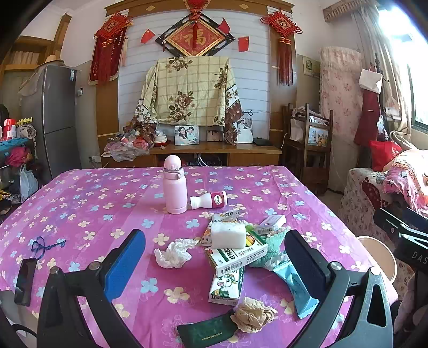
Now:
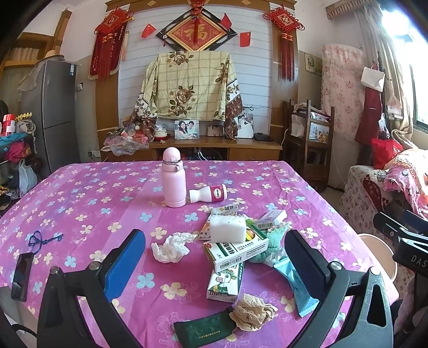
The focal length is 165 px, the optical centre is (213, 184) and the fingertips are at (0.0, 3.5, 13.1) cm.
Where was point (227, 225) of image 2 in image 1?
[228, 232]
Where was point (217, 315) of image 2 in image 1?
[219, 318]
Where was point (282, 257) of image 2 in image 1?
[281, 261]
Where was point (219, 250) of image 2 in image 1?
[220, 255]
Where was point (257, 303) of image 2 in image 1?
[257, 306]
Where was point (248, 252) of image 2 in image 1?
[249, 257]
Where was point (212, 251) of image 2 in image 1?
[214, 257]
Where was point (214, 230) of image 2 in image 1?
[215, 236]
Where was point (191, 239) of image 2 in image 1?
[192, 245]
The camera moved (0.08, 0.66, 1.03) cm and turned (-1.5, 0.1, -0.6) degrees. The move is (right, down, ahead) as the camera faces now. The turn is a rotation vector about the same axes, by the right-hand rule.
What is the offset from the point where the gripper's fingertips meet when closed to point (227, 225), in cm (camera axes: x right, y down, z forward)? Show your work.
In image 1: (228, 232)
Lens distortion: small
Corrected for the turn = (228, 232) rotated by (1.5, -0.1, 0.6) degrees = (227, 227)
Disparity in y = 227 - 225 = 2 px, too small to triangulate
Estimated depth: about 24.9 cm
Right of the camera: about 2.1 cm
Down from the camera: about 6.4 cm
Offset = (right, down, depth) - fingertips = (2.1, 6.4, 24.9) - (0.0, 3.5, 13.1) = (2.1, 2.9, 11.8) cm
Between the fingers? no
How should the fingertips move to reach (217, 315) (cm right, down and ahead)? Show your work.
In image 1: (219, 318)
Lens distortion: too large to triangulate
Estimated depth: about 18.9 cm
Right of the camera: about 0.5 cm
Down from the camera: about 19.8 cm
Offset = (right, down, depth) - fingertips = (0.5, 19.8, 18.9) - (0.0, 3.5, 13.1) = (0.5, 16.3, 5.8) cm
Between the fingers? no
